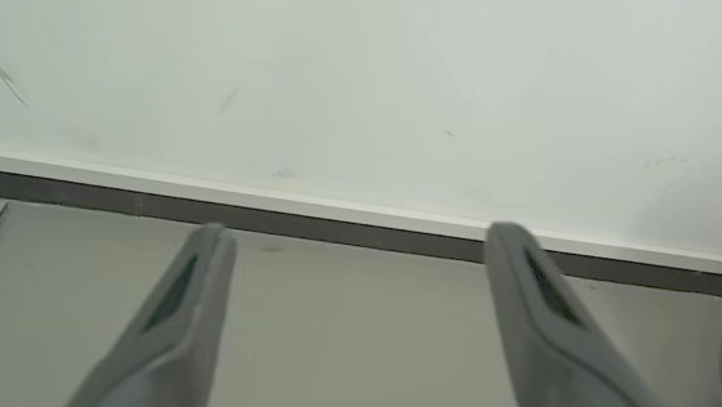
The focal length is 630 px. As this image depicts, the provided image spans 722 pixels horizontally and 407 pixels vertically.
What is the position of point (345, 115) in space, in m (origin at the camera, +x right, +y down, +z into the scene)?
(-0.019, -0.110, 0.780)

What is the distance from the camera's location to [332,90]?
761 millimetres

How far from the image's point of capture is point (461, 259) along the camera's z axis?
917 mm

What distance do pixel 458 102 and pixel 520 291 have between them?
704mm

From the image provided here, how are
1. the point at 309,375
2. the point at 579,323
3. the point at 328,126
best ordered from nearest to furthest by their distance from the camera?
the point at 579,323 → the point at 309,375 → the point at 328,126

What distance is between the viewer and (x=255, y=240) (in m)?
0.862

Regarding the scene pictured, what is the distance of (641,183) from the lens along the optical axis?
0.853 m

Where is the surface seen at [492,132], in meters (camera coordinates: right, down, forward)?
(0.166, -0.091, 0.801)

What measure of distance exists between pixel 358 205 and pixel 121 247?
0.314 m

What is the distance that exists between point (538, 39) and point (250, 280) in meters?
0.455

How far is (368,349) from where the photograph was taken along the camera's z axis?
74.6cm

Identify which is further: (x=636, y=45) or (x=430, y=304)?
(x=430, y=304)

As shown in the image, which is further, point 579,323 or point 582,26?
point 582,26

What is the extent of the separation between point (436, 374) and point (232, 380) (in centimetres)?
23.6

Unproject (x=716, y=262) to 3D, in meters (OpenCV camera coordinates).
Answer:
(0.521, 0.086, 0.928)

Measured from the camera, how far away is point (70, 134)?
78.1cm

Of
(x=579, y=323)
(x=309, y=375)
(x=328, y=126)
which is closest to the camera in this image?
(x=579, y=323)

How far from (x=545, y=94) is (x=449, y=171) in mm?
154

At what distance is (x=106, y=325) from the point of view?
69.2 centimetres

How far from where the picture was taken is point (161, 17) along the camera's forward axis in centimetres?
70.1

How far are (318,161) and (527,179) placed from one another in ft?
0.915

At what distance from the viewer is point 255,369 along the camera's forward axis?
686 mm
